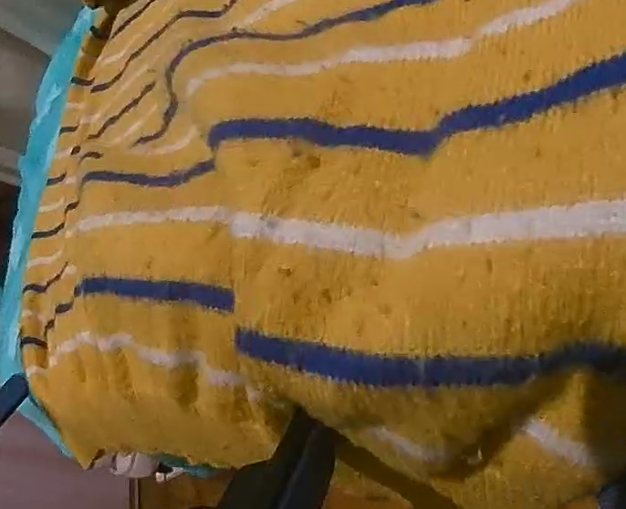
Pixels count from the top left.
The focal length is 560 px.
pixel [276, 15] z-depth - 0.147 m.
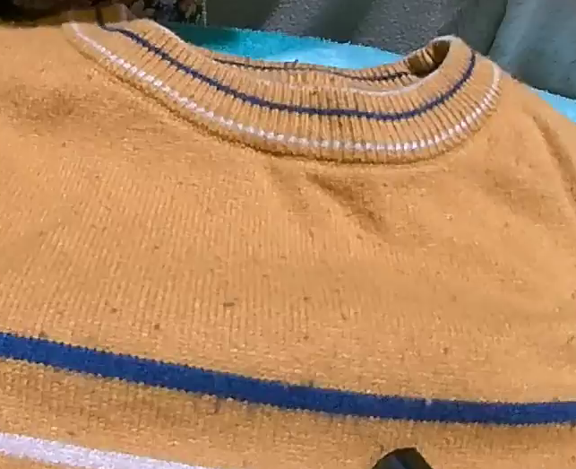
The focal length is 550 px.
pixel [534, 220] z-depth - 0.156 m.
